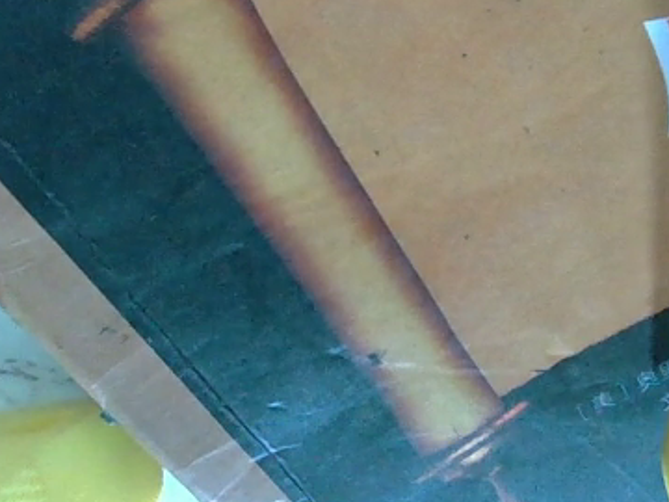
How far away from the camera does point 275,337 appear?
77mm

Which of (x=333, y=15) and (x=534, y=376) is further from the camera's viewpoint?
(x=534, y=376)

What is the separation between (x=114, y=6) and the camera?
0.061 meters

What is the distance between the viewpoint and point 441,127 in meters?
0.065

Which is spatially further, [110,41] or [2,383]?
[2,383]

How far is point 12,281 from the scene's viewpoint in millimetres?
73

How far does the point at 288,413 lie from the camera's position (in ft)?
0.274

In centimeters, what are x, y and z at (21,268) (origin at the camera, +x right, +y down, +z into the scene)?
(-3.0, 0.2, 7.2)

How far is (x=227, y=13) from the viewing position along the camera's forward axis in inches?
2.42

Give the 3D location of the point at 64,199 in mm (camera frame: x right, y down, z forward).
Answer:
(-25, -5, 69)

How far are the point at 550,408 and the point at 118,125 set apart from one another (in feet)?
0.196

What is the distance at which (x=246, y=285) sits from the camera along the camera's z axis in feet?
0.238

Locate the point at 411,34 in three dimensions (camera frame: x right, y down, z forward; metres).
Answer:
(0.007, -0.018, 0.060)

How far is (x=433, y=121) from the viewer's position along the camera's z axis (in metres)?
0.065

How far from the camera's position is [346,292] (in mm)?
75

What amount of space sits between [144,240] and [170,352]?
0.57 inches

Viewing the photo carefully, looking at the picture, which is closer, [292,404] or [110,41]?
[110,41]

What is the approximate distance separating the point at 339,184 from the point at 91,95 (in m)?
0.023

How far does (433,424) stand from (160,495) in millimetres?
38
